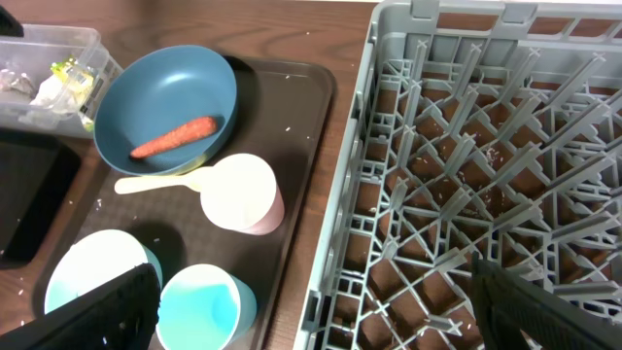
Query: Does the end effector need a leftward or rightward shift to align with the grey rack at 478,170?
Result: Right.
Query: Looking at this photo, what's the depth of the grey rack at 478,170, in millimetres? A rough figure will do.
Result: 354 mm.
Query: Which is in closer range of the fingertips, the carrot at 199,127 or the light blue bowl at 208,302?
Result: The light blue bowl.
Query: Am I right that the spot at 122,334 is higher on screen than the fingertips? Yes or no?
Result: No.
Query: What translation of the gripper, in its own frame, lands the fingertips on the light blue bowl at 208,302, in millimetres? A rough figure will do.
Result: 108 mm left, 195 mm down and 176 mm forward.
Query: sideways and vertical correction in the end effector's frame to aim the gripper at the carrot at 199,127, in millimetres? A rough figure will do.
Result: 142 mm left and 44 mm down.
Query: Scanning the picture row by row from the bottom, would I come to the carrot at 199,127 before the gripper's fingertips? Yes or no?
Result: No.
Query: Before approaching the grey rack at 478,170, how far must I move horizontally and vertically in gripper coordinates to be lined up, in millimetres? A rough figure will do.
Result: 191 mm right and 73 mm down.
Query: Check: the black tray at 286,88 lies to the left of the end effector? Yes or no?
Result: Yes.
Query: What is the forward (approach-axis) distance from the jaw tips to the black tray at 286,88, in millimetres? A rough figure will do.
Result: 386 mm.
